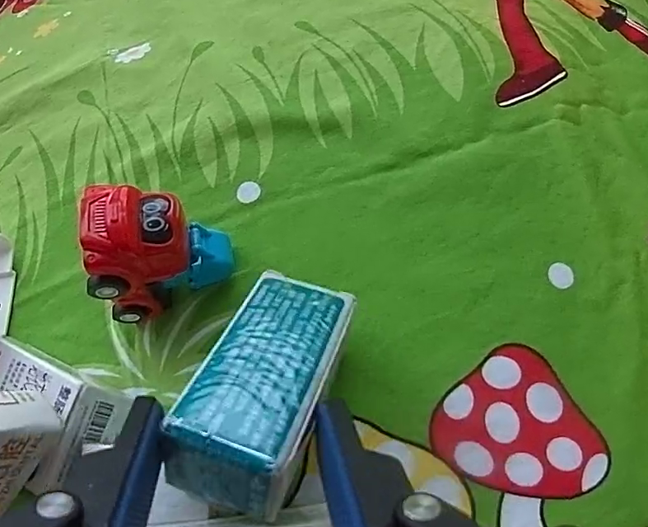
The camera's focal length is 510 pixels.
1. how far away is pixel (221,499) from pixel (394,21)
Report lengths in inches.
Somewhere around 8.6 inches.
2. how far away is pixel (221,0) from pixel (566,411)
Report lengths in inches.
Somewhere around 10.2 inches.
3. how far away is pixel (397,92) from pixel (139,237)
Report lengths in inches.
Somewhere around 4.9 inches.
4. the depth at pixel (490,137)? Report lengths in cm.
The camera is 19.2 centimetres from pixel (490,137).
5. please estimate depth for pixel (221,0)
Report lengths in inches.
It's 10.0 inches away.
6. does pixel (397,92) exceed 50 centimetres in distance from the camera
nope
